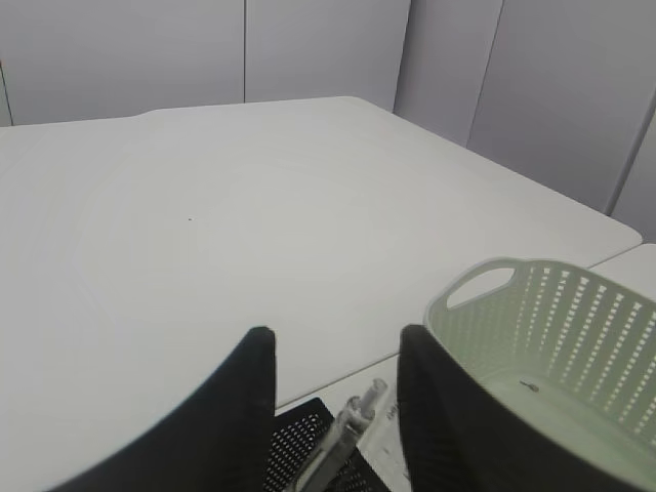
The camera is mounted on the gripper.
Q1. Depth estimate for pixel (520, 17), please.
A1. 913 millimetres

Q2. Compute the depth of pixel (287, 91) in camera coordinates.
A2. 1034 millimetres

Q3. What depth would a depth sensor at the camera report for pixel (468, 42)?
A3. 1024 millimetres

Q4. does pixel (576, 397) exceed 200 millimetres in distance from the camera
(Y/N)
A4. Y

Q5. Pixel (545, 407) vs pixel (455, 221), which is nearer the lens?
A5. Pixel (545, 407)

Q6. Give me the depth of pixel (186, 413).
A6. 81 millimetres

